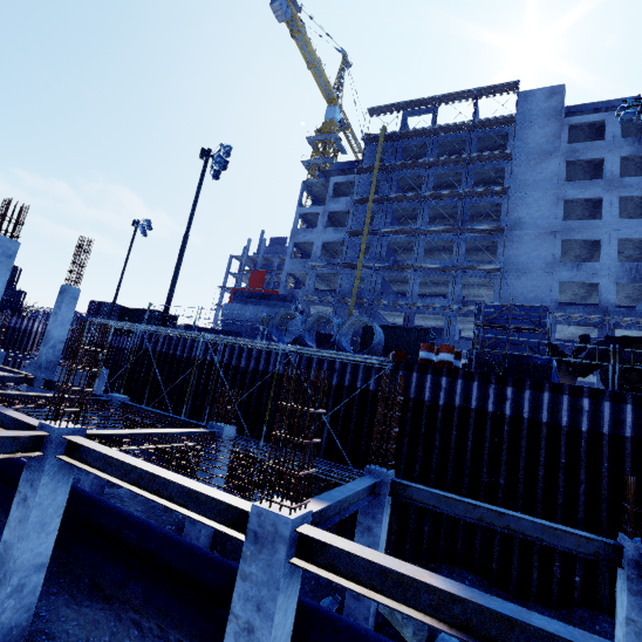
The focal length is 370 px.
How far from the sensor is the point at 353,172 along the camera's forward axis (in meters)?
51.6

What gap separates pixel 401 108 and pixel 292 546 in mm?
49462

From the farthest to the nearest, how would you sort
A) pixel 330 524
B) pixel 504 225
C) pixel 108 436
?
1. pixel 504 225
2. pixel 108 436
3. pixel 330 524

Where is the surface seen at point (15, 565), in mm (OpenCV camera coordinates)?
(-5283, 4217, 6338)

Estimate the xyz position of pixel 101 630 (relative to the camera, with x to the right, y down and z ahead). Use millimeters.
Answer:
(-4551, 6399, 7695)

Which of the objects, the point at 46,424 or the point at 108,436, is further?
the point at 108,436

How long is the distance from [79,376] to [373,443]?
20.1 metres

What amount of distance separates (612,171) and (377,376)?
3499cm

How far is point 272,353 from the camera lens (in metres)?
16.4

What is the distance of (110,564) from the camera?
8086 mm

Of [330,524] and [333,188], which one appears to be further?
[333,188]

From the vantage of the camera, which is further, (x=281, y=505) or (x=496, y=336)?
(x=496, y=336)

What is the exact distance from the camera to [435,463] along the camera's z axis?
504 inches

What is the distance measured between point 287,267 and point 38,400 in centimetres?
3669

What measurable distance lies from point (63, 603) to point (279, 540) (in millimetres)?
7209

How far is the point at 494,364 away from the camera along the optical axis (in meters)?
13.5

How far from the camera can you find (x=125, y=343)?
104 feet

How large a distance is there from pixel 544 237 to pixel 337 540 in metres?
38.4

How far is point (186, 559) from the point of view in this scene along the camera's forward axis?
7746 millimetres

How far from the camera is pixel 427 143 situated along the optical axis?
42822mm

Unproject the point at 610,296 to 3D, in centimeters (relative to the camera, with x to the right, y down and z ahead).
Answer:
(2413, -206, 3244)

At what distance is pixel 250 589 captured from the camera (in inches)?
182

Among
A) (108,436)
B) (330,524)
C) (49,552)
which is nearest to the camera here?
(330,524)
